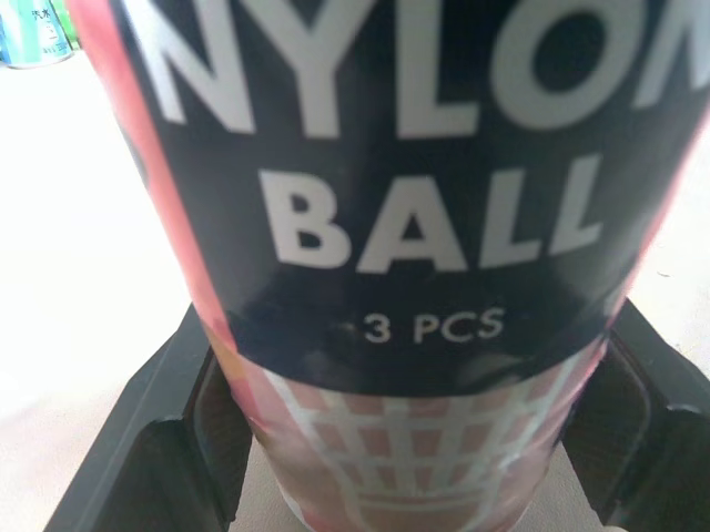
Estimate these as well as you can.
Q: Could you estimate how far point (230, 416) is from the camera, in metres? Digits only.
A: 0.066
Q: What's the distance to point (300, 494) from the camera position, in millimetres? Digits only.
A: 69
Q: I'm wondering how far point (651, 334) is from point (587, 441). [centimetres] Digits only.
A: 1.9
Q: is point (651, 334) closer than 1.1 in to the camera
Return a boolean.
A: false
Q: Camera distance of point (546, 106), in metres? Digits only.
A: 0.038
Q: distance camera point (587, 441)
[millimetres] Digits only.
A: 66
